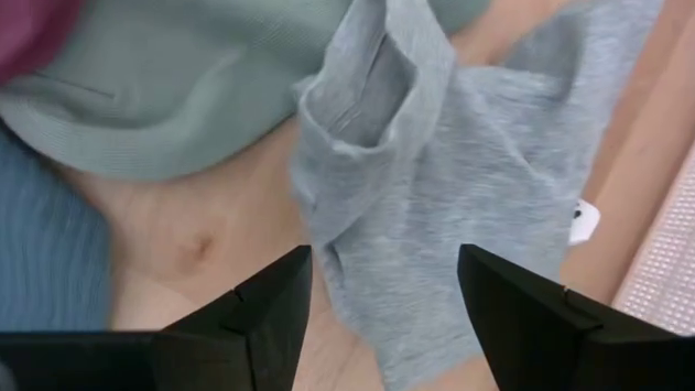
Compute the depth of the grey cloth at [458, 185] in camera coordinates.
6 in
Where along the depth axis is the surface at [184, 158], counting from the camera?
6 in
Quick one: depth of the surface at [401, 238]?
6 in
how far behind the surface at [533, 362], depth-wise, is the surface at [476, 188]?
3 in
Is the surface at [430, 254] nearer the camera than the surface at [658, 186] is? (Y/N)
Y
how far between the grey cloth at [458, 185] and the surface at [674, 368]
4 in
